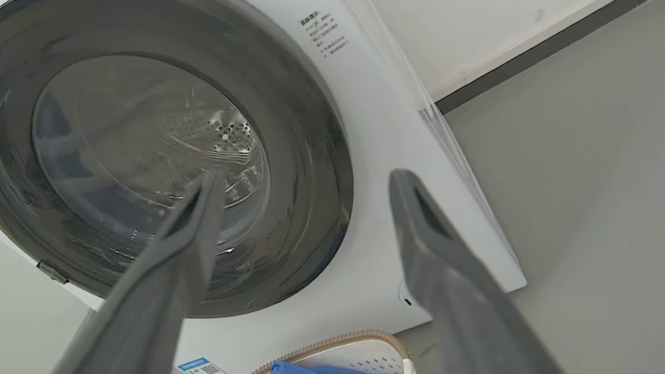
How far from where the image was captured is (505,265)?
0.606m

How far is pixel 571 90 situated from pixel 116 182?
89.4 cm

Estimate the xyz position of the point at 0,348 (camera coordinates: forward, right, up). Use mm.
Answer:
(1126, -940, -460)

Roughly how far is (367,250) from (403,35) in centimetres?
62.4

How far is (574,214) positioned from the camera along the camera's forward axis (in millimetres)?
704

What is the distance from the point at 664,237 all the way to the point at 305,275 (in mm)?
491

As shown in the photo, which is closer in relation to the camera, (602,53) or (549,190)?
(549,190)

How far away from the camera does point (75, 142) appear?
517 mm

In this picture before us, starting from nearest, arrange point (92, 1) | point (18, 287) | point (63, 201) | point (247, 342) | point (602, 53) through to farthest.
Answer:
point (92, 1), point (63, 201), point (247, 342), point (602, 53), point (18, 287)

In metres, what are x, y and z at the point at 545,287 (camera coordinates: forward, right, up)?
(0.649, 0.312, -0.146)

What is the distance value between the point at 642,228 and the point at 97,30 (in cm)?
73.9

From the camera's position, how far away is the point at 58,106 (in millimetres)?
470

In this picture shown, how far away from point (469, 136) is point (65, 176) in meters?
0.826

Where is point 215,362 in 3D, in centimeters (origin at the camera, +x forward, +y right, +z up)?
(75.7, -21.1, -31.4)

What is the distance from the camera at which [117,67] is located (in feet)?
1.406

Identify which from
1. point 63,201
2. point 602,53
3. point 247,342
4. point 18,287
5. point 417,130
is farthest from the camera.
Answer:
point 18,287

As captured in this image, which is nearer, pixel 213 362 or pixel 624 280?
pixel 624 280

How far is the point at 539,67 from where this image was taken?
3.355 ft

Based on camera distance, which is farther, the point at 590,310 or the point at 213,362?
the point at 213,362

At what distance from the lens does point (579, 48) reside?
38.59 inches

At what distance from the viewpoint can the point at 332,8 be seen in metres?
0.391

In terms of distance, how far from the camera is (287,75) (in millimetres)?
387

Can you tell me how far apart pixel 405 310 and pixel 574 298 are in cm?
23.4
